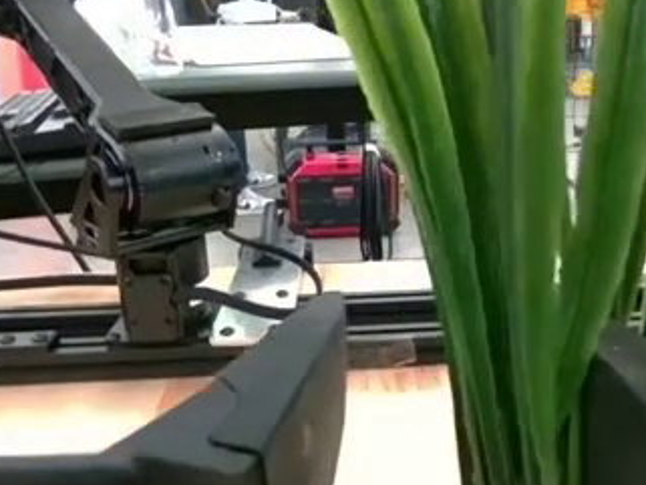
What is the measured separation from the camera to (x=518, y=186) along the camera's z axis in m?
0.079

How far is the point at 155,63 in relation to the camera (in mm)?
786

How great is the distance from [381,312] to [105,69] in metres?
0.243

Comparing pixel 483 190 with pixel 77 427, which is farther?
pixel 77 427

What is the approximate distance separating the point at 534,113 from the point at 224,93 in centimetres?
69.7

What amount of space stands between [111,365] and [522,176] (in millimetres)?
378

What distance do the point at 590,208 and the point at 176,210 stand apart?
0.327 m

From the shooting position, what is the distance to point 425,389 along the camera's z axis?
0.388m

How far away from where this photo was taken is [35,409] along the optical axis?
39.0cm

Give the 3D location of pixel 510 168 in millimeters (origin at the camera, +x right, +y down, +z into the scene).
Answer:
(24, -9, 80)

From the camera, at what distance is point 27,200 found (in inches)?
26.17

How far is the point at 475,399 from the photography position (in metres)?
0.090

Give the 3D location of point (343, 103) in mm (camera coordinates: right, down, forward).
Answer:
(26, -168, 782)

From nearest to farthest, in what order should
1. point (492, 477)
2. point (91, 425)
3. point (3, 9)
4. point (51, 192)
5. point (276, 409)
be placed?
point (276, 409) → point (492, 477) → point (91, 425) → point (3, 9) → point (51, 192)

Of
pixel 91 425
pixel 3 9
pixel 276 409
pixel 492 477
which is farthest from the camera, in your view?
pixel 3 9

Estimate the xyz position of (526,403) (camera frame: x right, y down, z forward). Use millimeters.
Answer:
(27, 21, 86)

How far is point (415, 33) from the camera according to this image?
0.258 ft

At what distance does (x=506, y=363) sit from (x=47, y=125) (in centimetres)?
71.2

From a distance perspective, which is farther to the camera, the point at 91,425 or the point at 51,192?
the point at 51,192

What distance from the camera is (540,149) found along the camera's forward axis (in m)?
0.077

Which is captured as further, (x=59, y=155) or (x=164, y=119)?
(x=59, y=155)

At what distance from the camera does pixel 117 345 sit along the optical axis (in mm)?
415
